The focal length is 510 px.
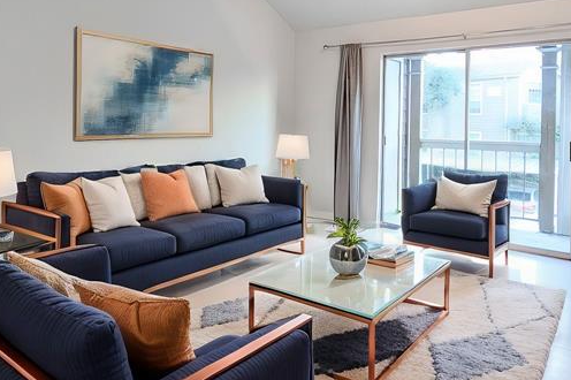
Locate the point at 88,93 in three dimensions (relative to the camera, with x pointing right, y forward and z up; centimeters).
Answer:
(-165, 395, 80)

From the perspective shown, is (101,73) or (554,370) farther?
(101,73)

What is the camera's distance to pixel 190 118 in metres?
4.98

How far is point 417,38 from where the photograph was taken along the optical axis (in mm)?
5660

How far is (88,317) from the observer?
3.88 feet

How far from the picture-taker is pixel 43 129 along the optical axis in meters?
3.69

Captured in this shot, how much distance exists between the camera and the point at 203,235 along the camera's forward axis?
3.71m

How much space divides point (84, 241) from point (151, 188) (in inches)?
32.5

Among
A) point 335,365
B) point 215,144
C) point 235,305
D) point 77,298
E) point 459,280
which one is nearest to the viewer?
point 77,298

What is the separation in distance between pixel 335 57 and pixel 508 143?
210 cm

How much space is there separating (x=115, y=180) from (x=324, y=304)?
6.05 ft

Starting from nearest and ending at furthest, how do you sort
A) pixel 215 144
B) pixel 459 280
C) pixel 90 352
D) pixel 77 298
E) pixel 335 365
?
pixel 90 352, pixel 77 298, pixel 335 365, pixel 459 280, pixel 215 144

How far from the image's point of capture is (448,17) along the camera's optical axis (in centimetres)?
548

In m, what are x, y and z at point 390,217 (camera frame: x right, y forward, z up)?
(1.18, 6.34, -0.26)

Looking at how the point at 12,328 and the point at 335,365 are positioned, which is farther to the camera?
the point at 335,365

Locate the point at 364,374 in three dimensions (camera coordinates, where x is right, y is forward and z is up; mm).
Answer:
(356, 2758, -879)

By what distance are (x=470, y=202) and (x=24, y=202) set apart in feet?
11.9

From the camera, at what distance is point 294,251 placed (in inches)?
195

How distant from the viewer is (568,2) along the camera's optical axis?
194 inches

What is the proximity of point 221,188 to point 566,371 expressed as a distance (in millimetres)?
2724

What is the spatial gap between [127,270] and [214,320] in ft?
2.04

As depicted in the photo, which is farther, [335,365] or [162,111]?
[162,111]

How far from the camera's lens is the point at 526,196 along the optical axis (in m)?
5.70
